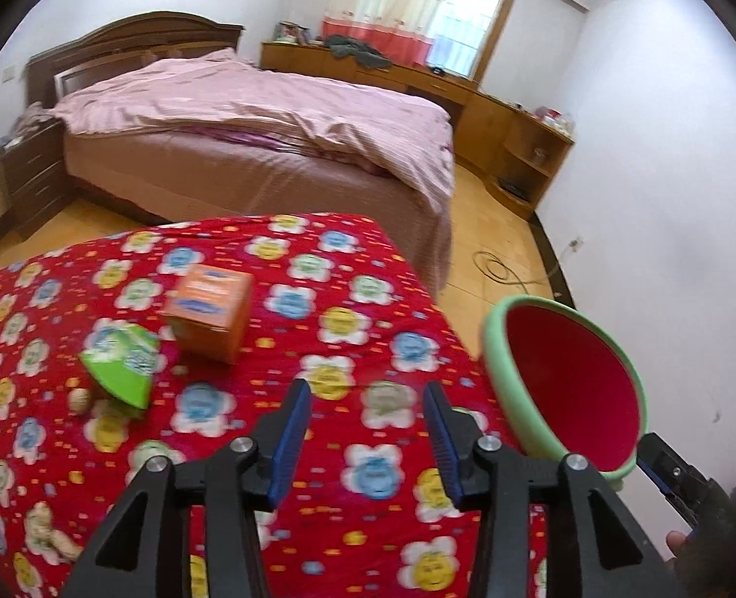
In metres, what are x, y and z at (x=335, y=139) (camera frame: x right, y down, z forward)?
(-0.085, -0.412, 0.701)

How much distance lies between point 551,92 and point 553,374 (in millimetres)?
3301

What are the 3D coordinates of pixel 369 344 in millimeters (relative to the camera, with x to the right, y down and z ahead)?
(1, 35, 232)

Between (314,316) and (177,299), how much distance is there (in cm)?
10.9

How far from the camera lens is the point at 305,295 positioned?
0.251m

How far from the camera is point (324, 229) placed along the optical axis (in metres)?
0.326

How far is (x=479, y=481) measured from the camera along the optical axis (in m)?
0.064

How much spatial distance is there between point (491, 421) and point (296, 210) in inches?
29.13

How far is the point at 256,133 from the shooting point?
743 millimetres

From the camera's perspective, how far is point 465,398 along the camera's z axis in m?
0.214

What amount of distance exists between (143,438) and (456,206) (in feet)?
6.791

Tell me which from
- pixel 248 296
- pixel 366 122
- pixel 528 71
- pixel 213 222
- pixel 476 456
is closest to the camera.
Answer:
pixel 476 456

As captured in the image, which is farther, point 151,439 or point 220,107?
point 220,107

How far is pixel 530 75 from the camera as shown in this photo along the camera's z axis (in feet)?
7.047

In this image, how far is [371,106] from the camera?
1.213 meters

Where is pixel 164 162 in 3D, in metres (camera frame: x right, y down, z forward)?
(-0.680, -0.464, 0.767)

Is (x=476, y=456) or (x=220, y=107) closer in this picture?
(x=476, y=456)

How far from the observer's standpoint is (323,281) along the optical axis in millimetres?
269

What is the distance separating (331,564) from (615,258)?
1.526 m

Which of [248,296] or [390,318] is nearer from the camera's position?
[248,296]

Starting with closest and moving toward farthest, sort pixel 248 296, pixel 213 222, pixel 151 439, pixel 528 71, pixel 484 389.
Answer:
pixel 151 439 < pixel 248 296 < pixel 484 389 < pixel 213 222 < pixel 528 71

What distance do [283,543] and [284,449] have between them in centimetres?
10.2

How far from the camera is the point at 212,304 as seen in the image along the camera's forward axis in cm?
16.7
